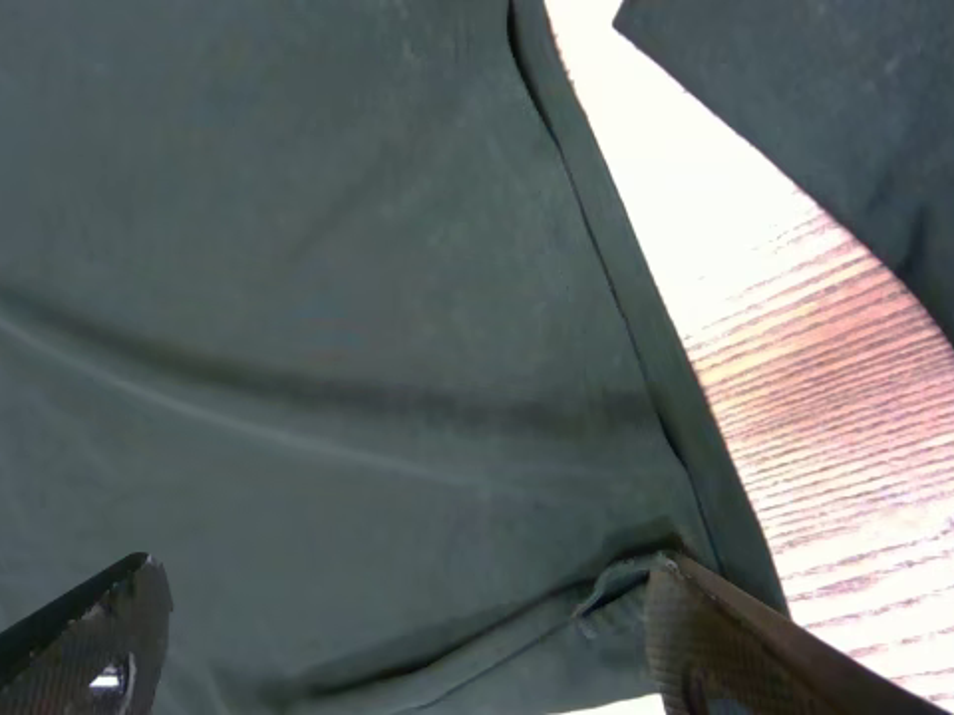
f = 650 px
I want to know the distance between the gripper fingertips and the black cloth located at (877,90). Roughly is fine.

7 in

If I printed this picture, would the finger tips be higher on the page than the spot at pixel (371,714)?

yes

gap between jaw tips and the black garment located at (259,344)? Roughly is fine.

8 in

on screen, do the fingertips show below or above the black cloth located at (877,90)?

below

